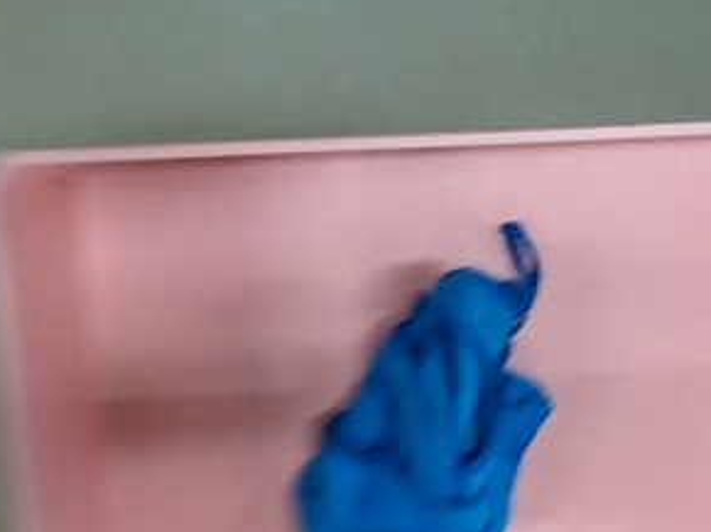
How distant is pixel x=172, y=30 from pixel x=633, y=67 in centimetres? No need to be exact. ~18 cm
what is distance of pixel x=172, y=30 to the camera
(Unit: centimetres) No need to be exact. ~36 cm
Judge whether pixel x=383, y=300 lies more than 20 cm away from the camera. (Y/N) Y
What's the range from the camera to pixel x=633, y=67 in centimetres? No need to be exact. ~38 cm
Depth check: is pixel x=337, y=187 in front of pixel x=30, y=283 from the camera's point of view? (Y/N) N
depth of pixel x=346, y=410
(Unit: centimetres) No need to be exact. ~39 cm
